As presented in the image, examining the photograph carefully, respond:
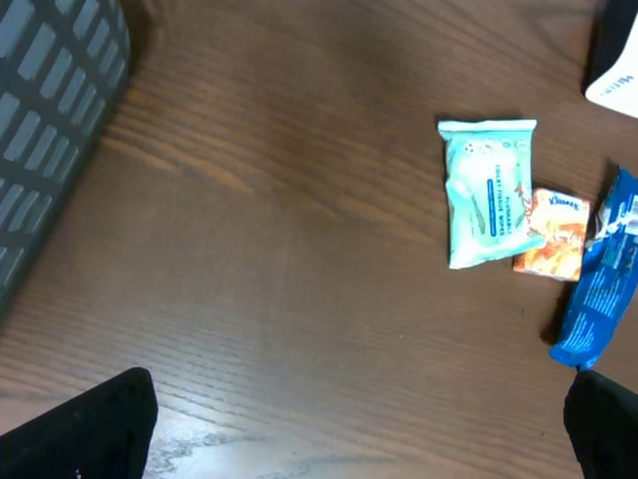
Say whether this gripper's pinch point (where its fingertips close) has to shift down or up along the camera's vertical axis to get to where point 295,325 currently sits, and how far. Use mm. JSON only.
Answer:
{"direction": "down", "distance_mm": 35}

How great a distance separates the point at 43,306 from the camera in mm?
330

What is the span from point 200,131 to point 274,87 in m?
0.07

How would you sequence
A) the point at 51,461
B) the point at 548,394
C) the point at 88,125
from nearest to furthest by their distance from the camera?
the point at 51,461, the point at 88,125, the point at 548,394

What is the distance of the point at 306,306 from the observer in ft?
1.17

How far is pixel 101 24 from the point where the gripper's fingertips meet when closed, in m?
0.27

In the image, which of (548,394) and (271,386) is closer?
(271,386)

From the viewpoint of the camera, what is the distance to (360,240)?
1.201ft

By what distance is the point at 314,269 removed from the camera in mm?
359

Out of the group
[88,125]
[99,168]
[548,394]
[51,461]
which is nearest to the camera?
[51,461]

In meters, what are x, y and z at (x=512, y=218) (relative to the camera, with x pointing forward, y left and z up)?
(0.356, -0.166, 0.018)

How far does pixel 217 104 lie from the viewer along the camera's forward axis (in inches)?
14.12

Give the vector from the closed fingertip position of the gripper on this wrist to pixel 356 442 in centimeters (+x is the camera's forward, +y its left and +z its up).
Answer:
(25.6, -2.4, -13.2)

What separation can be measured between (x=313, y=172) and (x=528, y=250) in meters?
0.20

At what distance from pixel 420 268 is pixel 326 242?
8.6 centimetres

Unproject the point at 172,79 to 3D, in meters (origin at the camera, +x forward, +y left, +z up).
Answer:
(0.355, 0.116, 0.128)

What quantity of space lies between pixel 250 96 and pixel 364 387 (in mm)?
259

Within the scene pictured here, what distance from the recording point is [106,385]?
0.291 feet

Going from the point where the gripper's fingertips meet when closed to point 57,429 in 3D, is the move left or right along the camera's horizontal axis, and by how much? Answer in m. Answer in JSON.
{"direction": "left", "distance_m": 0.050}

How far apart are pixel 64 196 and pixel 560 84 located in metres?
0.45

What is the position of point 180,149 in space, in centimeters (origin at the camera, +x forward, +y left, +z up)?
(35.2, 10.9, 7.1)

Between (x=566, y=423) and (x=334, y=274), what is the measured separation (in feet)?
0.90

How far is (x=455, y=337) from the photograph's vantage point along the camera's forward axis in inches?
14.57

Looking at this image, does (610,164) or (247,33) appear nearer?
(247,33)

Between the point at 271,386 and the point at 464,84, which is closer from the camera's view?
the point at 271,386

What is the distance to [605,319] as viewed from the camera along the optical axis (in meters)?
0.35

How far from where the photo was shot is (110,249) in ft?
1.11
